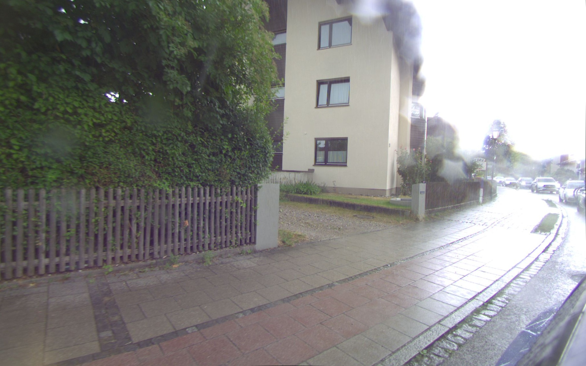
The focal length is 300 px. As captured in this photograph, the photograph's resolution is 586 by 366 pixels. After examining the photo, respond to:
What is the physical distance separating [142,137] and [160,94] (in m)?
0.81

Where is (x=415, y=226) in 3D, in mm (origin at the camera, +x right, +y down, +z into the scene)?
(3508, 1258, 8375)

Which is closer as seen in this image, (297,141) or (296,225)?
(296,225)

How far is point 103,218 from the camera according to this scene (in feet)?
12.7

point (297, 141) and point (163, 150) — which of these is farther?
point (297, 141)

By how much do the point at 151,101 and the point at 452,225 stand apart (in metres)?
8.26

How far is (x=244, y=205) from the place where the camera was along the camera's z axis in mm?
5176

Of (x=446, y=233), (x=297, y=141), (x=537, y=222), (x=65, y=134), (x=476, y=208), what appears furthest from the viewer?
(x=297, y=141)

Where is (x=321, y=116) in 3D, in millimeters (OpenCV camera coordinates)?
(1681, -3143, 15693)

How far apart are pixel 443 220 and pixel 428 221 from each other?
788 mm

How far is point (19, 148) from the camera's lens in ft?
11.7

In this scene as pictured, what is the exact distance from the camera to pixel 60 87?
3554mm

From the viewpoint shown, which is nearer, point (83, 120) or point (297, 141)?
point (83, 120)

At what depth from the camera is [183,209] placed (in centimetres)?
457

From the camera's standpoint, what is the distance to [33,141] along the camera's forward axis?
353cm

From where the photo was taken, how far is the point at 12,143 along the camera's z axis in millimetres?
3406

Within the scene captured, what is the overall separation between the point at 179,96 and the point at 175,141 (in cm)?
65

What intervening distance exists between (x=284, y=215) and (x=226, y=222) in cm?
419

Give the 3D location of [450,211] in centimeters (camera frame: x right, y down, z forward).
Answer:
(589, 113, 1104)

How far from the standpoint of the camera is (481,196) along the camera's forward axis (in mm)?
15635

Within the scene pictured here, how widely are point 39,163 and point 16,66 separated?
103cm

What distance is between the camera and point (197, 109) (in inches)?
194

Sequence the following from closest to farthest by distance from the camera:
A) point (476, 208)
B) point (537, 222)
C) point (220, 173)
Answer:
point (220, 173), point (537, 222), point (476, 208)
